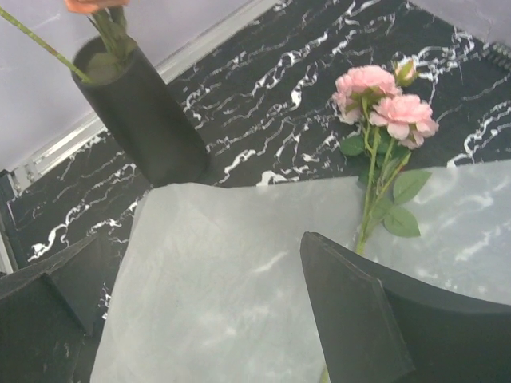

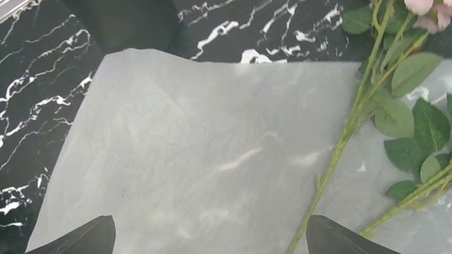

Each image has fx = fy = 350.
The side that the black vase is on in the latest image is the left.
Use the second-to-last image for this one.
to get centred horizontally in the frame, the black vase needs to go right.
